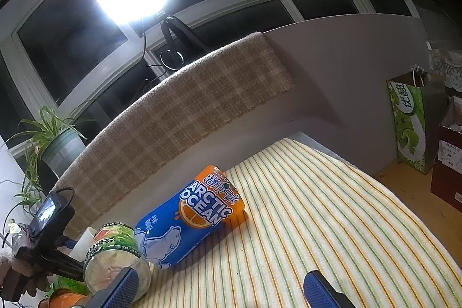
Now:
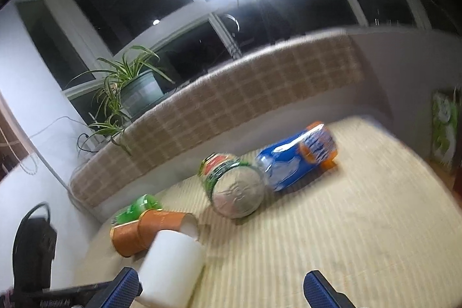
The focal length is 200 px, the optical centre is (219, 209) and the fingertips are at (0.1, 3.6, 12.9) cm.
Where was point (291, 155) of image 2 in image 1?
[167, 224]
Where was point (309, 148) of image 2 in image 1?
[195, 208]
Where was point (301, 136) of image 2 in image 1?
[184, 193]
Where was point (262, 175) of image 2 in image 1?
[139, 256]
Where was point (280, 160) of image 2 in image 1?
[152, 235]
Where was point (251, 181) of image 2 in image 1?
[127, 263]
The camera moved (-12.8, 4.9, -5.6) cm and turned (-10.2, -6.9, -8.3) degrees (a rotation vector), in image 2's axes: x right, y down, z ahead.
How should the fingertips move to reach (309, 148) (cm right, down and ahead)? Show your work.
In image 1: (195, 208)
Lens distortion: too large to triangulate
Estimated depth ≈ 25.8 cm
Right of the camera ≈ 13.1 cm
Down from the camera ≈ -8.8 cm
From the fingertips = (right, down, depth) - fingertips = (13.1, -8.8, 25.8) - (0.1, 3.6, 12.9) = (13.0, -12.4, 12.9) cm
Would the fingertips close on that exact spot? no
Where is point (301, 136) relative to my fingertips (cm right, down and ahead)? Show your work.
In image 1: (184, 193)
Lens distortion: too large to triangulate
Estimated depth ≈ 26.4 cm
Right of the camera ≈ 12.1 cm
Down from the camera ≈ -10.8 cm
From the fingertips = (right, down, depth) - fingertips = (12.1, -10.8, 26.4) - (0.1, 3.6, 12.9) = (12.0, -14.4, 13.5) cm
Would the fingertips close on that exact spot? no
